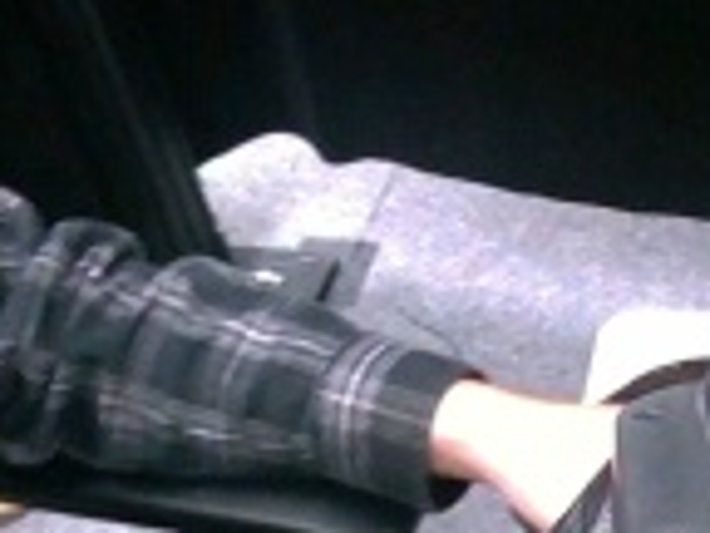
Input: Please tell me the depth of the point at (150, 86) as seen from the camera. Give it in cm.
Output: The depth is 132.1 centimeters.
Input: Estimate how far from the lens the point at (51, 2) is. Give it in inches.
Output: Close to 46.7 inches.
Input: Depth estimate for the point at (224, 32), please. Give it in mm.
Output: About 1397 millimeters from the camera.
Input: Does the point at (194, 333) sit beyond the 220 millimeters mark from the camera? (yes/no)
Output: Yes
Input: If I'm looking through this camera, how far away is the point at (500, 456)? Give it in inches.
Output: Its depth is about 18.0 inches.
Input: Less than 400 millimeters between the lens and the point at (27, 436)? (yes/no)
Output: No
